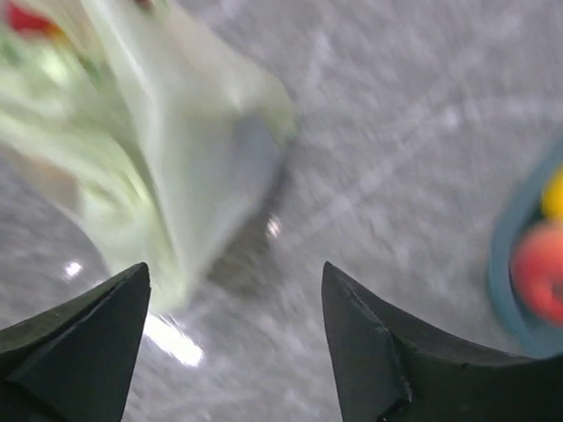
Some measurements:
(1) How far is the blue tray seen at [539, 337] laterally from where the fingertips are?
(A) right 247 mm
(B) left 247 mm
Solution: (A)
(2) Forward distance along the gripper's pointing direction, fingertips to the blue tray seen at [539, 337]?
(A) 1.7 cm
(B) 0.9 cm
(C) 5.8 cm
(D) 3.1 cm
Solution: (C)
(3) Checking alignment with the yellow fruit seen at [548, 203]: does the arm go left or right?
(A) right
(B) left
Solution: (A)
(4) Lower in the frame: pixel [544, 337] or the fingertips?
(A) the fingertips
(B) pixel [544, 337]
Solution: (B)
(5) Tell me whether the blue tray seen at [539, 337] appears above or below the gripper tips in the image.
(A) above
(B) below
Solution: (B)
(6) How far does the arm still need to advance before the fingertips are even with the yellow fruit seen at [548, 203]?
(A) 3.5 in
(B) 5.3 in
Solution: (B)
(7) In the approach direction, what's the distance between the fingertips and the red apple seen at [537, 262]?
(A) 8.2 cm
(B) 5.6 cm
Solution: (A)
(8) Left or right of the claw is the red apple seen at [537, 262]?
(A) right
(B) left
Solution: (A)
